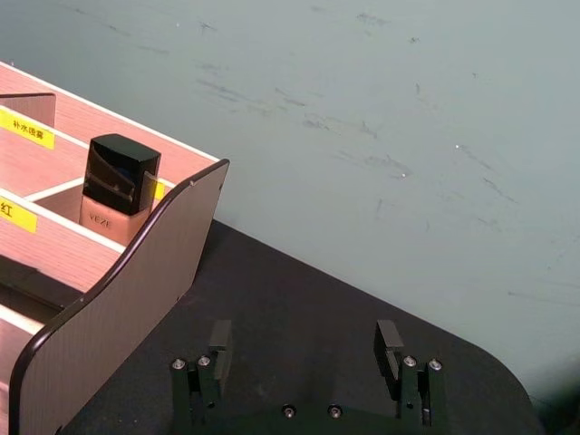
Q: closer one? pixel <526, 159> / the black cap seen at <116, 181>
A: the black cap seen at <116, 181>
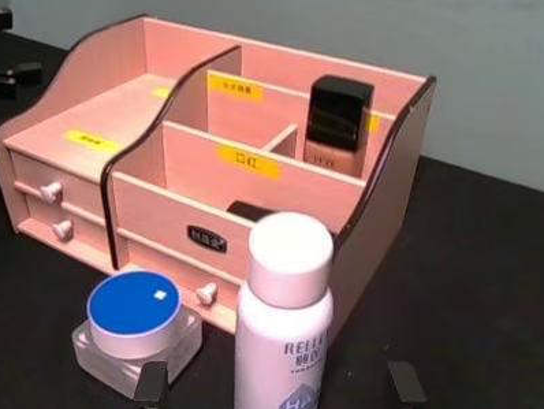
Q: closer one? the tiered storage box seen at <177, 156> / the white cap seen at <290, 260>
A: the white cap
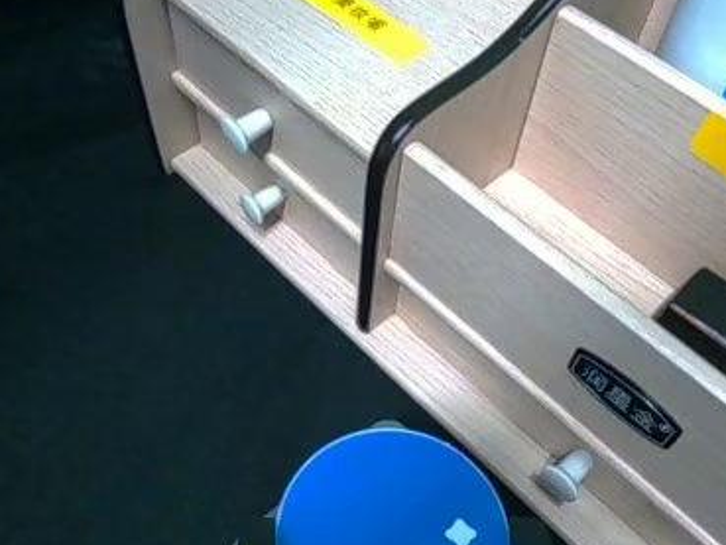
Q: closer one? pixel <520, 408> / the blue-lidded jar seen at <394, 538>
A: the blue-lidded jar seen at <394, 538>
